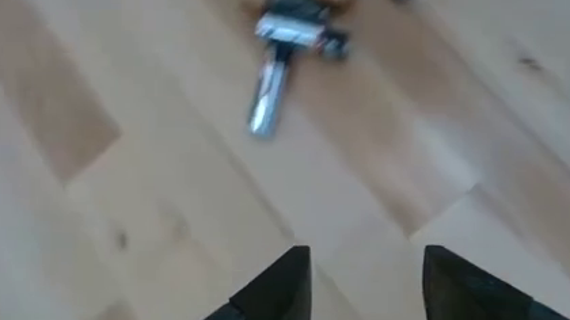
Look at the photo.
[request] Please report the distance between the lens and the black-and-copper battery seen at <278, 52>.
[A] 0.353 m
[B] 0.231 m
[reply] [B]
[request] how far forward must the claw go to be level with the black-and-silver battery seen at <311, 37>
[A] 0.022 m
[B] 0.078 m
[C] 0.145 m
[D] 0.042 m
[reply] [C]
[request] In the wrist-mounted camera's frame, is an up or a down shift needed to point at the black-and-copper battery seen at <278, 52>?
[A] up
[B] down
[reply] [A]
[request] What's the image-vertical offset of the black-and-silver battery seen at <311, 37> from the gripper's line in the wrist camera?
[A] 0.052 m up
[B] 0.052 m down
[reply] [A]
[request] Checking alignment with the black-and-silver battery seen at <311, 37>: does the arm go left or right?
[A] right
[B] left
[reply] [B]
